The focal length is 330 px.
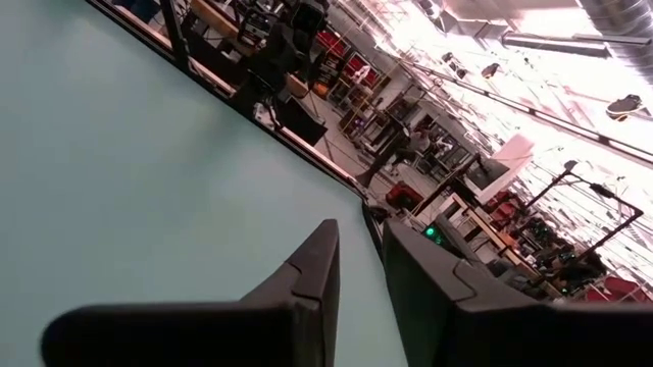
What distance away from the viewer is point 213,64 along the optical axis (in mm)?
1778

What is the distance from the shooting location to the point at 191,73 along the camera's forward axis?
0.699 m

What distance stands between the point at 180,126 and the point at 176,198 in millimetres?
178

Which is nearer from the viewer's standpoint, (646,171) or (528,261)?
(528,261)

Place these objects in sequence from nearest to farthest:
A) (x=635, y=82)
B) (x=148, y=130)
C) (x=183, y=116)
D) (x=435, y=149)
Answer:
(x=148, y=130) → (x=183, y=116) → (x=635, y=82) → (x=435, y=149)

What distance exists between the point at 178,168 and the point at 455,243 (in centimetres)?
355.9

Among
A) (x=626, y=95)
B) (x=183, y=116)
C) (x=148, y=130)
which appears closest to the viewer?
(x=148, y=130)

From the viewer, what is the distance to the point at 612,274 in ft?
10.511

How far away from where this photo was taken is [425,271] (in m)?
0.071

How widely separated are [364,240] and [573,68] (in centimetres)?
453.3

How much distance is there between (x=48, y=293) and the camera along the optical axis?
8.18 inches

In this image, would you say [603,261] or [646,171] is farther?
[646,171]

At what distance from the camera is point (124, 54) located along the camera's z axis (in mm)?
571

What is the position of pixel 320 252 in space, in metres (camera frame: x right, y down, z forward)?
(-0.001, 0.016, 0.078)

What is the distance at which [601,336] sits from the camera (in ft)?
0.116

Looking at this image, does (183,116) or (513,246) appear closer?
(183,116)

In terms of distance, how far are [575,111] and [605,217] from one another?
1494mm

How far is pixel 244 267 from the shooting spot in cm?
35.6

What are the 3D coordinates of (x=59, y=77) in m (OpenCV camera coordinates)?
(-0.315, -0.127, 0.391)

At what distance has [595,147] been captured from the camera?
160.67 inches

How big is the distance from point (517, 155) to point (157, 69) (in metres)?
4.117

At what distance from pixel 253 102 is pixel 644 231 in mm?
4332

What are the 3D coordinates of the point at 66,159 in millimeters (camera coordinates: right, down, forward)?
(-236, -23, 302)
